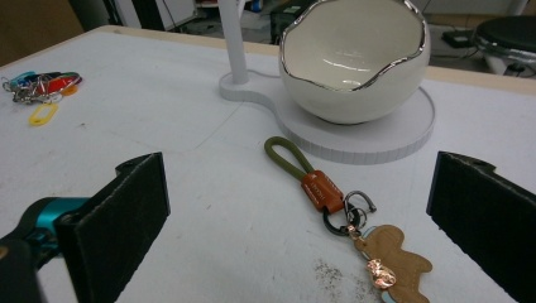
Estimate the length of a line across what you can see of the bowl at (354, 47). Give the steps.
True size: about 12.4 cm
Opposite edges: (280, 61), (427, 61)
Apparent size = 427 - 280 = 147 px
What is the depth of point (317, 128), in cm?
27.5
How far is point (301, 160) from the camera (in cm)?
25.4
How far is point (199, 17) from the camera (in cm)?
240.1
